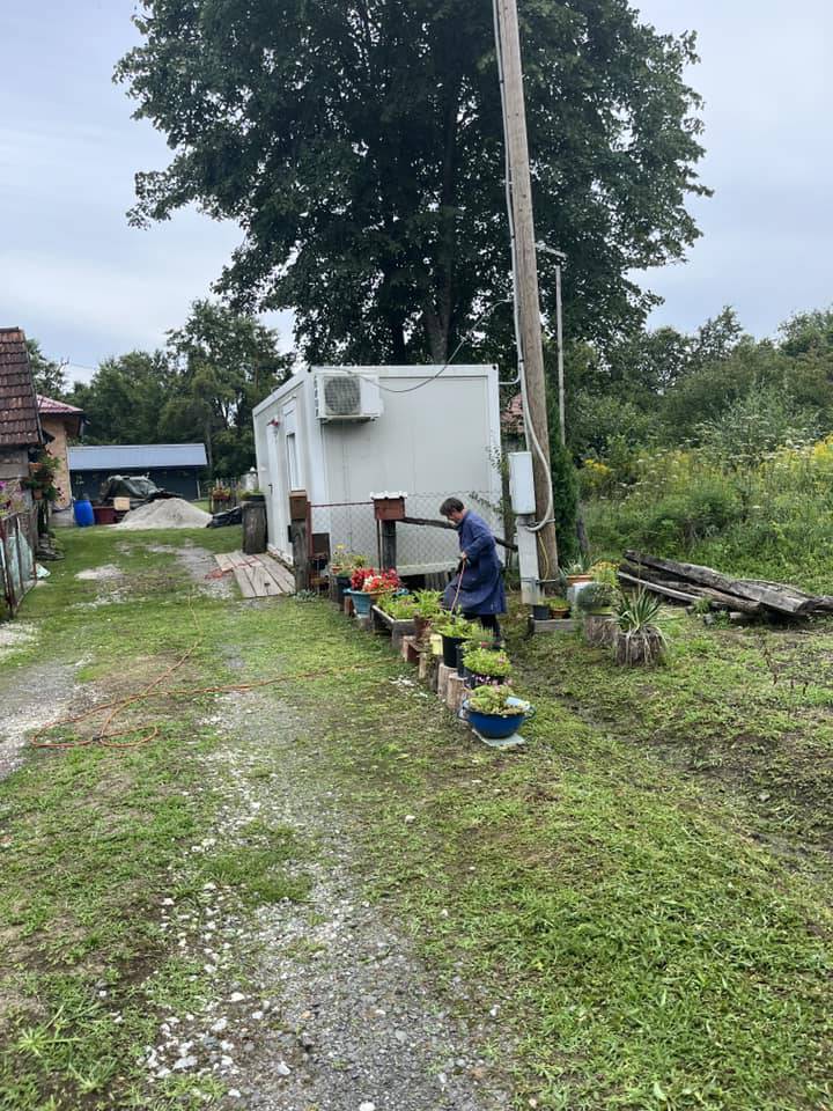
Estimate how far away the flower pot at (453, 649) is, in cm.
534.8
